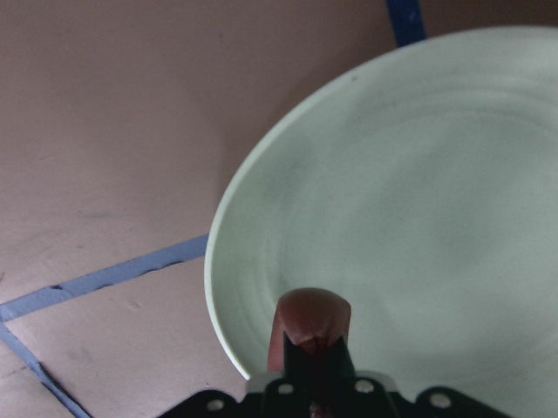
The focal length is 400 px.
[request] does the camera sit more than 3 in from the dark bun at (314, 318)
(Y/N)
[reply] Y.
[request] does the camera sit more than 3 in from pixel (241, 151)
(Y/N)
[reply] Y.
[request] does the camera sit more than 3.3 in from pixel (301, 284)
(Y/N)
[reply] Y.
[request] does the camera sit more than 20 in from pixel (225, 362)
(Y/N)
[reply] N.
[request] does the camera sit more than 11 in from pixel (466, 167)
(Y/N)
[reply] N.
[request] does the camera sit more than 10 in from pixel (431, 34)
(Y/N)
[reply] N.
